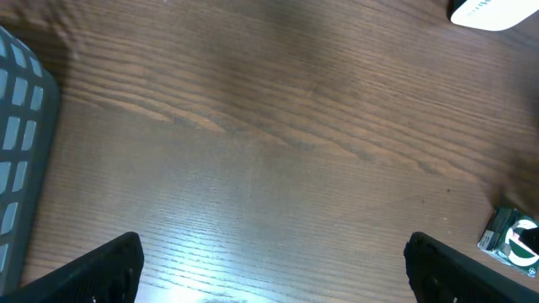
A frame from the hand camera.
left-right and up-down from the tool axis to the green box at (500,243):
280 mm right, 174 mm down
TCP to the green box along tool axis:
177 mm
